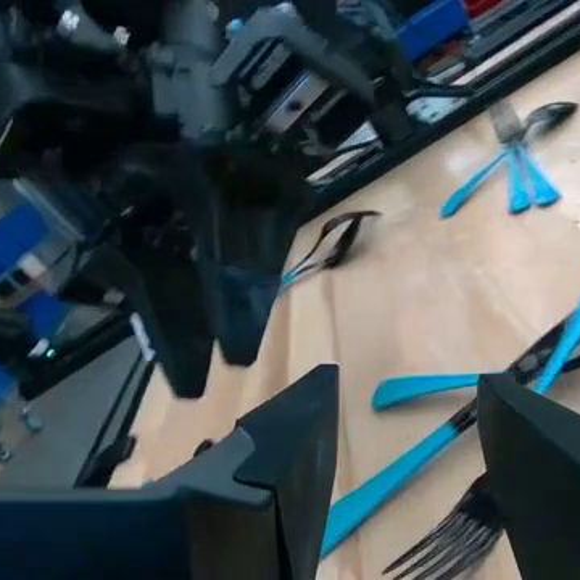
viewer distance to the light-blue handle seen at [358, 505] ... 26.2 cm.
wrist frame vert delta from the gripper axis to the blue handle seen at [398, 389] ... Down 10.8 cm.
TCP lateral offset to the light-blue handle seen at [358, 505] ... Left 1.3 cm.
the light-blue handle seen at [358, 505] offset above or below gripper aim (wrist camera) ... Down 13.7 cm.
